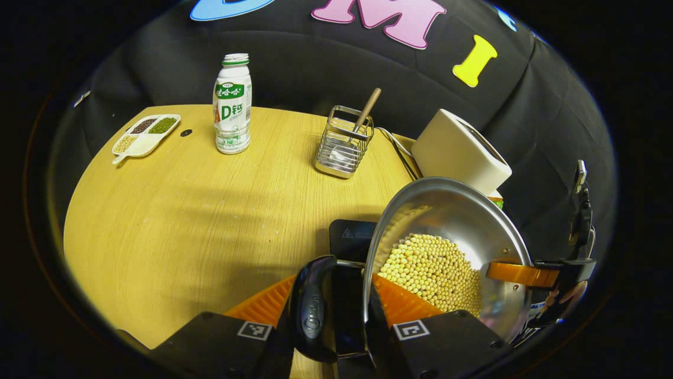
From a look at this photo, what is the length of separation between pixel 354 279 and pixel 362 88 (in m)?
0.56

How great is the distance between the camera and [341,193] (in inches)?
12.20

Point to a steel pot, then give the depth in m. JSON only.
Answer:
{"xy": [455, 220], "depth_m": 0.231}

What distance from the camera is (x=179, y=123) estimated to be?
1.052 ft

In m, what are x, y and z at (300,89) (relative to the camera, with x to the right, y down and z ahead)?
(-0.105, -0.335, 0.478)

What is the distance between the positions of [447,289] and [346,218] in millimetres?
186

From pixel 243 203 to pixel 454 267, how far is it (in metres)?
0.32

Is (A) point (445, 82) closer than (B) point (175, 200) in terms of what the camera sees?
No

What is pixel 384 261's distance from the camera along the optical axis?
0.19 meters

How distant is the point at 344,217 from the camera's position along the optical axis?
0.908 feet

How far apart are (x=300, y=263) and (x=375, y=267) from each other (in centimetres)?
9.2

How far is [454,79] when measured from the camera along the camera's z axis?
0.46m

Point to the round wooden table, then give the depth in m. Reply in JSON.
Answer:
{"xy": [189, 225], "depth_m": 0.192}

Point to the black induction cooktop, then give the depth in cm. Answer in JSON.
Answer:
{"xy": [352, 238], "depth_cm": 19.7}

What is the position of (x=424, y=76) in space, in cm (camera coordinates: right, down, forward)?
(28.9, -42.0, 46.4)

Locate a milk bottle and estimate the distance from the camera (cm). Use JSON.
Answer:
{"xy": [233, 105], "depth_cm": 22.6}

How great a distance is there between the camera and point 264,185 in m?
0.28

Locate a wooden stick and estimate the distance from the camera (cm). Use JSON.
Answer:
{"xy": [368, 107], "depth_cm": 31.3}

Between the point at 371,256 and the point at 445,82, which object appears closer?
the point at 371,256

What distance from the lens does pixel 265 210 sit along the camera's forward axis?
0.25 meters

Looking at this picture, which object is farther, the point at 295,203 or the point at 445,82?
the point at 445,82

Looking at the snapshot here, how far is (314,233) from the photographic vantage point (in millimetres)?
246
